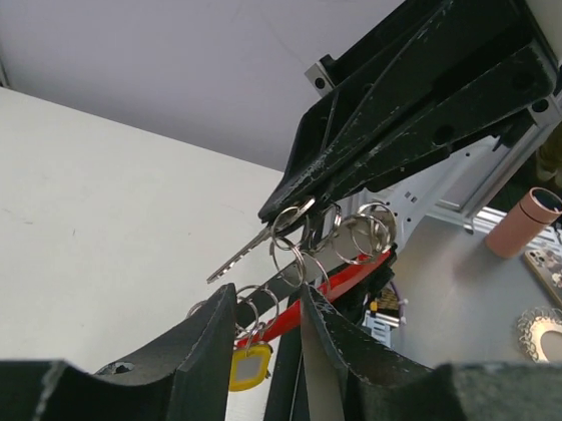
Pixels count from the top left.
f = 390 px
1. Looking at this photo, what's the depth of the pink cylinder?
about 0.673 metres
2. For a two-finger grasp, how wide is the pink cylinder?
about 0.062 metres
3. Kindly provide the distance between the phone seen at <545, 263> and the pink cylinder seen at <541, 205>.
about 0.155 metres
